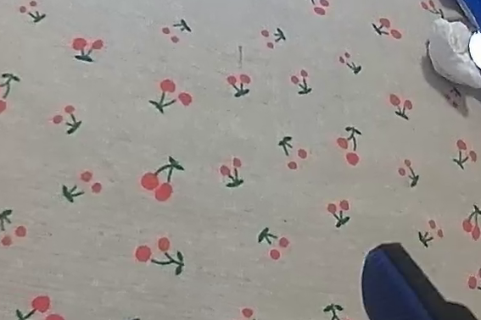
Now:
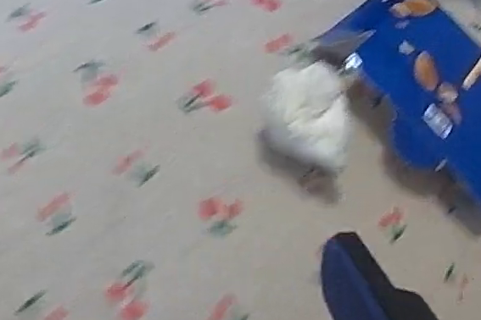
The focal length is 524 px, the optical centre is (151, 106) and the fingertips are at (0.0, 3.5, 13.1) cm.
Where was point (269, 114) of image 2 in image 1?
[432, 46]
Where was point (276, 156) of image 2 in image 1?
[434, 76]
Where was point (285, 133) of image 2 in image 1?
[444, 59]
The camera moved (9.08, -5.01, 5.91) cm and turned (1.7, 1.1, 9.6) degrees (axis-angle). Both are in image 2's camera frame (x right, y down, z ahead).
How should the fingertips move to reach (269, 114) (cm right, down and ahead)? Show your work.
Same point in image 1: (432, 46)
Lens distortion: too large to triangulate
Estimated depth ≈ 18.7 cm
Right of the camera = (x - centre x) · depth / focal length = (269 - 151) · 18.7 / 524 = 4.2 cm
Down from the camera = (y - centre y) · depth / focal length = (114 - 106) · 18.7 / 524 = 0.3 cm
Offset = (right, down, depth) - fingertips = (4.2, 0.3, 18.7) - (0.0, 3.5, 13.1) = (4.2, -3.2, 5.6) cm
Between the fingers? no
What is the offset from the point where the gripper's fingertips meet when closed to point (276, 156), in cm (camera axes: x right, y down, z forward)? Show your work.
Same point in image 1: (434, 76)
Lens distortion: too large to triangulate
Estimated depth ≈ 19.0 cm
Right of the camera = (x - centre x) · depth / focal length = (276 - 151) · 19.0 / 524 = 4.5 cm
Down from the camera = (y - centre y) · depth / focal length = (156 - 106) · 19.0 / 524 = 1.8 cm
Offset = (right, down, depth) - fingertips = (4.5, 1.8, 19.0) - (0.0, 3.5, 13.1) = (4.5, -1.7, 5.9) cm
Between the fingers? no
